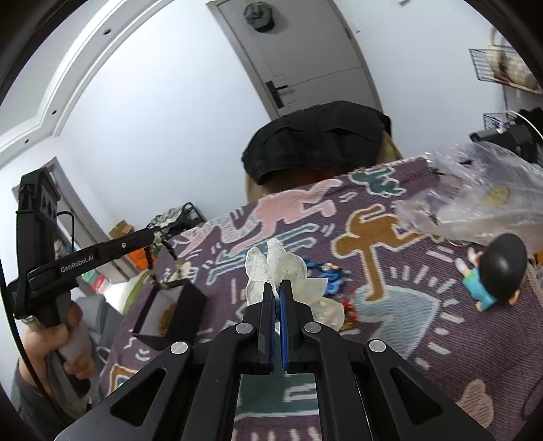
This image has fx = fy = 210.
From the camera's viewpoint, the closer of the surface at (434,209) and the surface at (160,180) is the surface at (434,209).
Straight-line distance, the surface at (186,188) to the surface at (317,118): 160.7 centimetres.
The direct distance between the surface at (434,209) and the surface at (356,75) works out to 155.1 centimetres.
Seen from the camera, the surface at (356,75) lies at a depth of 116.7 centimetres.
Out of the surface at (196,374) and the surface at (351,200), closest to the camera is the surface at (196,374).
The range from the camera to the surface at (186,188) is 185.3 centimetres.
Measured in 3D, the distance from the surface at (196,374) to the surface at (160,180) is 214.1 centimetres.
Seen from the camera, the surface at (317,118) lies at a depth of 58.4 centimetres.
